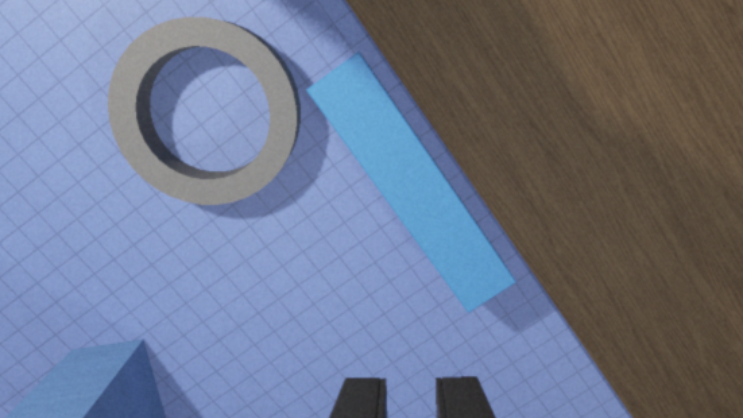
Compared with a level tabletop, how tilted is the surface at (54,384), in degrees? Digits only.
90
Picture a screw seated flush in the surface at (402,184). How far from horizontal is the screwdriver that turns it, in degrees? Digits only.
90
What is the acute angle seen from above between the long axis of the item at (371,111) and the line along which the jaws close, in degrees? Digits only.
57
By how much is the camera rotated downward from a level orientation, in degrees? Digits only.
75
